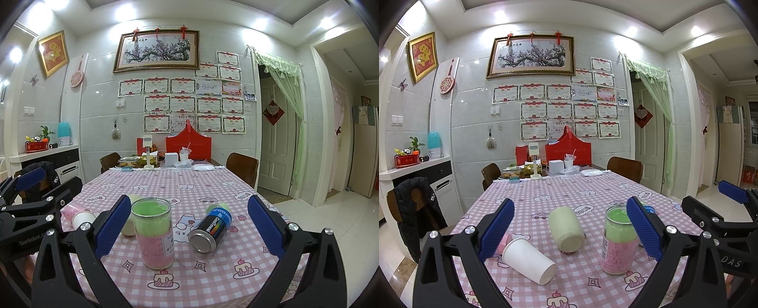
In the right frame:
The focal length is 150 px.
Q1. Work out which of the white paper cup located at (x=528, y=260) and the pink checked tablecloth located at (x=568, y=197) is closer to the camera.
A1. Closer: the white paper cup

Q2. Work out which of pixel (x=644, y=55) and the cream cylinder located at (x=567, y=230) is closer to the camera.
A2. Closer: the cream cylinder located at (x=567, y=230)

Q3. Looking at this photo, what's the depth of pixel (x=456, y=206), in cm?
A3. Roughly 119.9 centimeters.

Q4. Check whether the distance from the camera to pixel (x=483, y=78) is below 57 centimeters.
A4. nope

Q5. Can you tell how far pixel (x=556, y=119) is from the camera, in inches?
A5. I'd say 56.8 inches.

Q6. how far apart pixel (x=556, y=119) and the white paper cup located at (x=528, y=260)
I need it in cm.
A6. Estimated: 136.8 centimeters.

